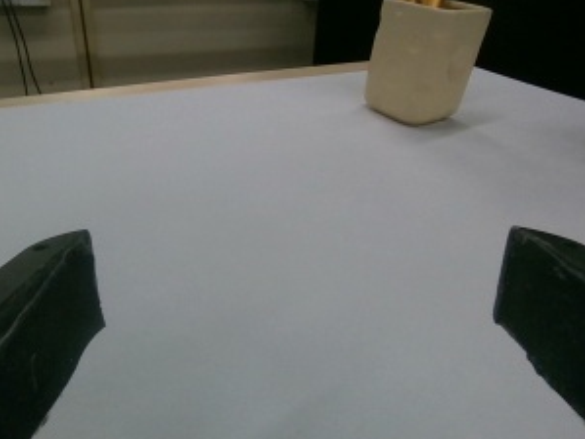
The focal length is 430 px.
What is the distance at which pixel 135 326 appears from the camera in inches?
7.54

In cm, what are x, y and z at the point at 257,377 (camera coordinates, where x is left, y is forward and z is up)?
(1.5, 17.9, -6.7)

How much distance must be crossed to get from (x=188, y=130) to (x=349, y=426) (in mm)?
285

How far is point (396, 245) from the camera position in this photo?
0.885 feet

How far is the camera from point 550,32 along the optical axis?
827mm

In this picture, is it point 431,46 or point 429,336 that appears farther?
point 431,46

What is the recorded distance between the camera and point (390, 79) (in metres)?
0.43

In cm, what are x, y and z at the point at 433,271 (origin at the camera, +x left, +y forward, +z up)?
(-8.1, 25.4, -3.0)

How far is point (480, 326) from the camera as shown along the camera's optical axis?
223mm

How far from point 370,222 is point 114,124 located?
24.3cm

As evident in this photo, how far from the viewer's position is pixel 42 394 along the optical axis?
6.9 centimetres

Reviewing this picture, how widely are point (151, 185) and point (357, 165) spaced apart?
0.17 metres

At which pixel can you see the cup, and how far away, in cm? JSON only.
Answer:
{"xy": [425, 59], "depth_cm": 40.2}

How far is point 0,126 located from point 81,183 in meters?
0.13

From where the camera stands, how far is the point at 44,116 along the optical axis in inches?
14.35

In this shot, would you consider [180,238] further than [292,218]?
No

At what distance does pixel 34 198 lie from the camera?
0.26 meters

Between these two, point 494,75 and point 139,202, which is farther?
point 494,75
